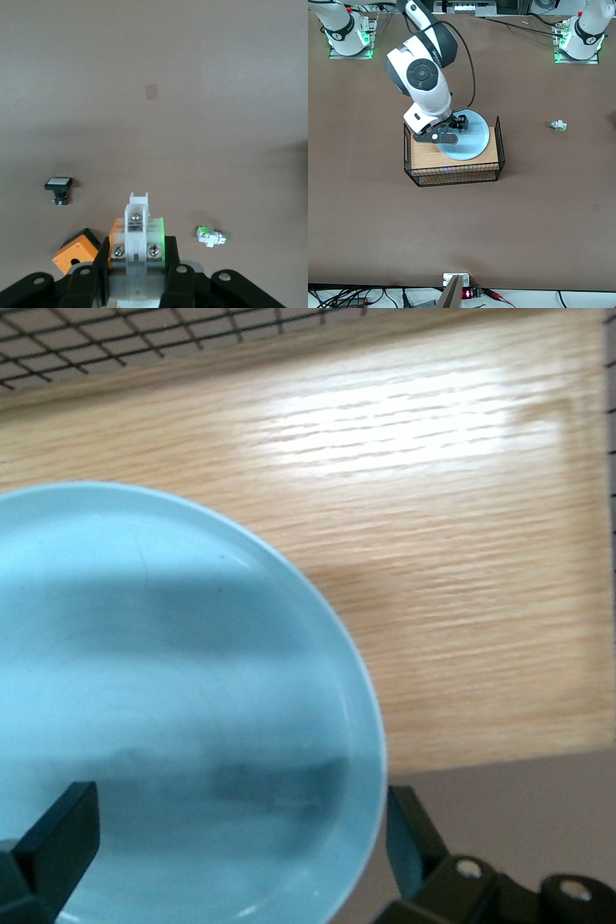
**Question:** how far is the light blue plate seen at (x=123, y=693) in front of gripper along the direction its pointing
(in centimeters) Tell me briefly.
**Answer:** 1.5 cm or so.

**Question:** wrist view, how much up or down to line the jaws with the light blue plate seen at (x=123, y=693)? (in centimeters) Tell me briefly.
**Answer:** 3.2 cm up in the tool frame.

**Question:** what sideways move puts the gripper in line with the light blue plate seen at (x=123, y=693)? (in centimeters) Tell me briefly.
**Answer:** Best guess: 4.4 cm to the left.

